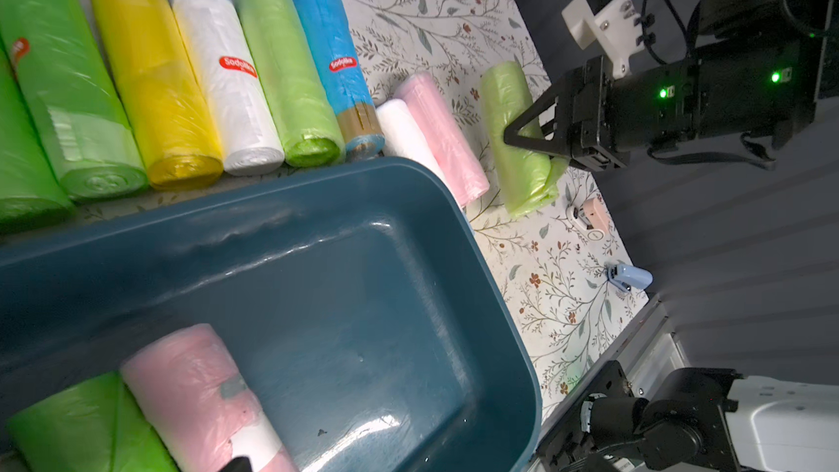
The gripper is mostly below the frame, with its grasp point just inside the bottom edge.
the pink roll near (x=195, y=398) less than 6 cm from the end effector fingertips
Yes or no? No
wrist cam says up or down from the gripper axis for the bright green roll near (x=304, y=117)? up
can u tell if the bright green roll near (x=304, y=117) is left or right of gripper left
Would the bright green roll near (x=304, y=117) remain out ahead of the end effector after it moves 29 cm forward? Yes or no? No
